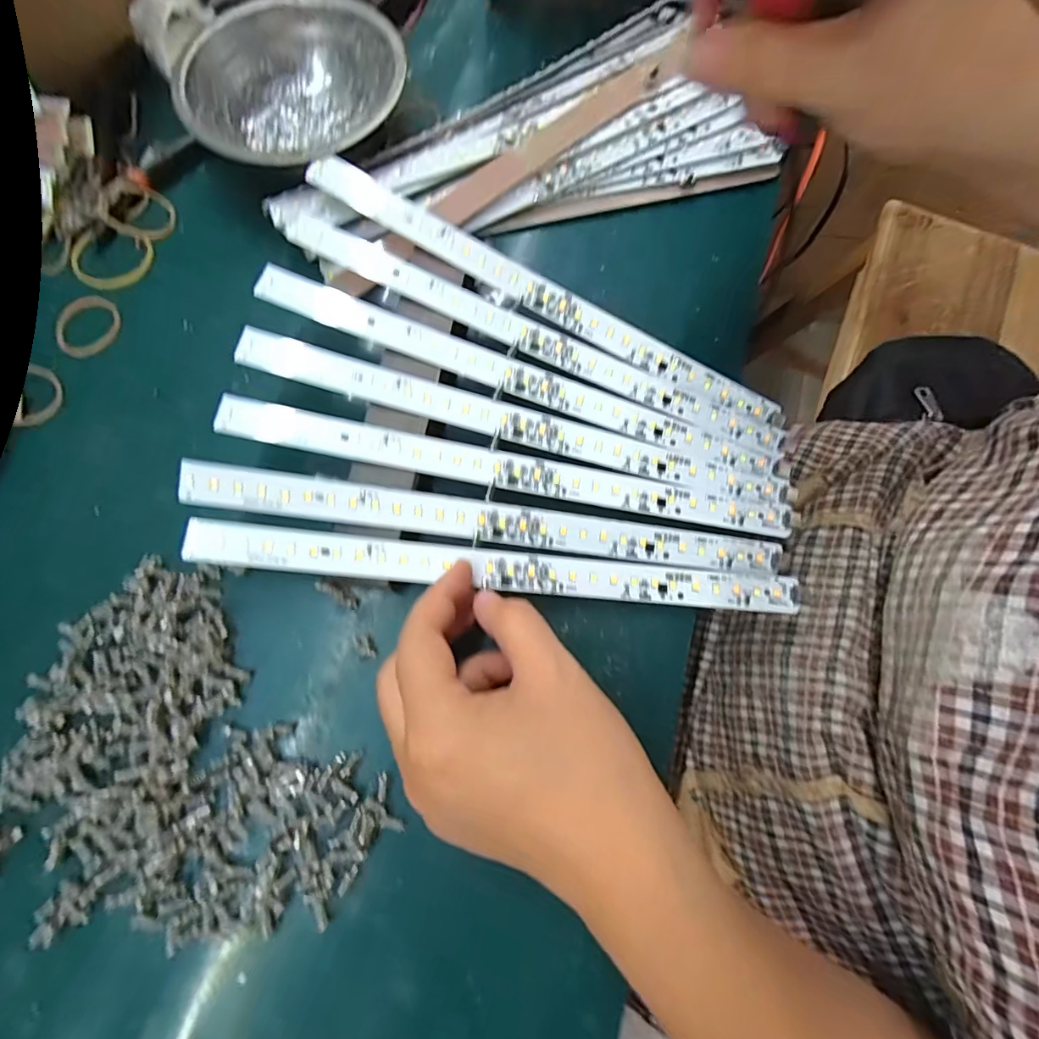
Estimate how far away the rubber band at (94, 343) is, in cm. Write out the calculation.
Edge pixels: (54, 327), (121, 327)
Actual span ~ 3.8 cm
Apparent span = 121 - 54 = 67 px
Focal length ~ 500 px
Depth = focal length * actual span / apparent span = 500 * 3.8 / 67 = 28.4 cm
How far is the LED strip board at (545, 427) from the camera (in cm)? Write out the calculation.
Edge pixels: (234, 354), (786, 483)
Actual span ~ 28.6 cm
Apparent span = sqrt((786 - 234)**2 + (483 - 354)**2) = 567 px
Depth = focal length * actual span / apparent span = 500 * 28.6 / 567 = 25.2 cm
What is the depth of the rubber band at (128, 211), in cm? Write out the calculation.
Edge pixels: (98, 212), (176, 212)
Actual span ~ 4.7 cm
Apparent span = 176 - 98 = 78 px
Depth = focal length * actual span / apparent span = 500 * 4.7 / 78 = 30.1 cm
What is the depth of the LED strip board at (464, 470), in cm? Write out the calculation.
Edge pixels: (217, 415), (788, 524)
Actual span ~ 28.9 cm
Apparent span = sqrt((788 - 217)**2 + (524 - 415)**2) = 581 px
Depth = focal length * actual span / apparent span = 500 * 28.9 / 581 = 24.9 cm
